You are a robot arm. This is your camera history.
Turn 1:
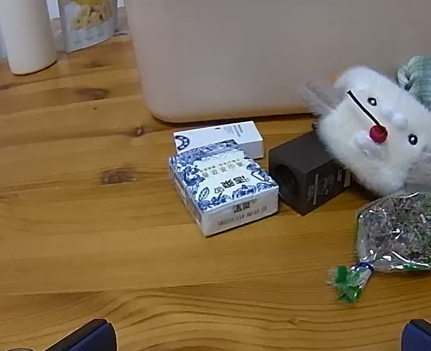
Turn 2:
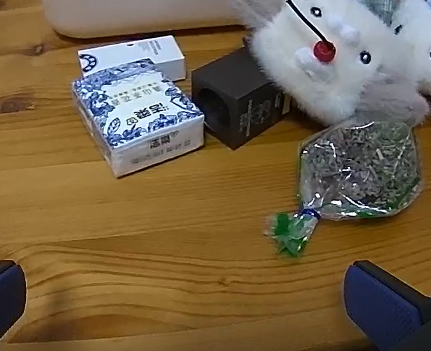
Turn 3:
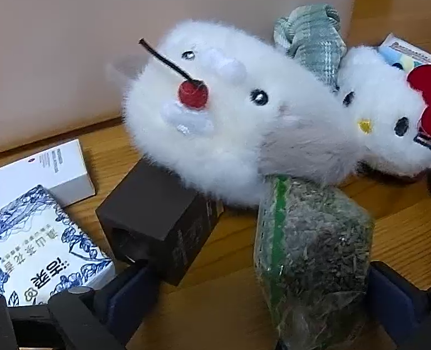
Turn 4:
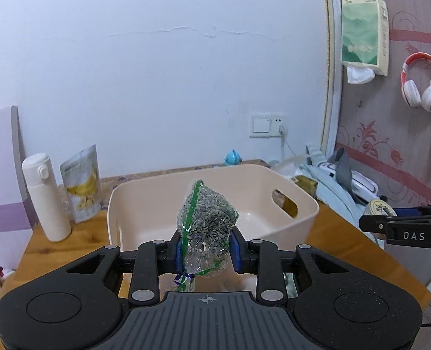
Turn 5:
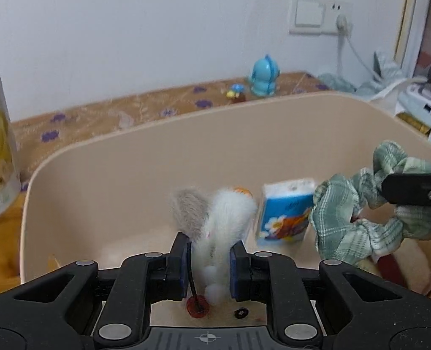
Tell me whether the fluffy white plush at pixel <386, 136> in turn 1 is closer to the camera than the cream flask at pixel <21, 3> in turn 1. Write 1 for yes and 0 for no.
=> 1
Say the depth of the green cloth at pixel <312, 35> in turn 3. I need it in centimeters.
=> approx. 18.2 centimeters
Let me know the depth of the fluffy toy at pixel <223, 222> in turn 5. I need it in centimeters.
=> approx. 13.8 centimeters
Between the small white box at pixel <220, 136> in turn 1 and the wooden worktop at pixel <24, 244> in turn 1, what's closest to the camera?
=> the wooden worktop
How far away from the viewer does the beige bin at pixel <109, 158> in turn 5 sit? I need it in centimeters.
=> approx. 22.2 centimeters
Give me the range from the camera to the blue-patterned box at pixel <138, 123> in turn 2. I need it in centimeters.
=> approx. 22.8 centimeters
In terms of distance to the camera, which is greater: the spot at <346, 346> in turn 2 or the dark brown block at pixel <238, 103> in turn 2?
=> the dark brown block at pixel <238, 103> in turn 2
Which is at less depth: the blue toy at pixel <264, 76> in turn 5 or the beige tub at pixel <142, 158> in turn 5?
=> the beige tub
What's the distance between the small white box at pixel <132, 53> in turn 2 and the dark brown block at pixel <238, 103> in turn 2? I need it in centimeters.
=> approx. 9.1 centimeters
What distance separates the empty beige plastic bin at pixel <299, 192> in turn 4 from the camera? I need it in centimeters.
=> approx. 35.2 centimeters
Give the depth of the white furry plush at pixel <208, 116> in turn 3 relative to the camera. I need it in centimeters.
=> approx. 14.3 centimeters
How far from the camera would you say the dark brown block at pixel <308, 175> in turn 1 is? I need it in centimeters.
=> approx. 24.9 centimeters
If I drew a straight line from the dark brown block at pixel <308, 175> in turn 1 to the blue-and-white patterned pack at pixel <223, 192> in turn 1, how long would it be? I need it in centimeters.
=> approx. 4.9 centimeters
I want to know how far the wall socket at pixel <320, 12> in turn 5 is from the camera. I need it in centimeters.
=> approx. 57.3 centimeters
